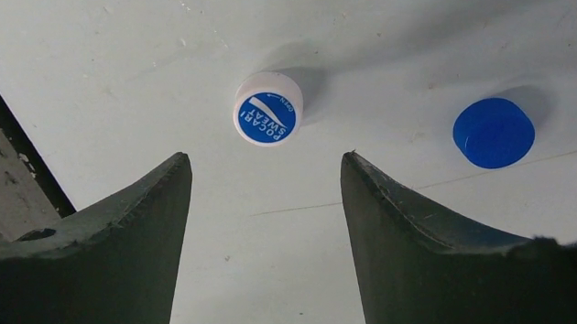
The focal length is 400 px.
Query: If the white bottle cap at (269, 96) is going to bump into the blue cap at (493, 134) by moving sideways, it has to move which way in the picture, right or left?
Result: right
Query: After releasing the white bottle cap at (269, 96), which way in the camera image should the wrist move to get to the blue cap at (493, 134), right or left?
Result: right
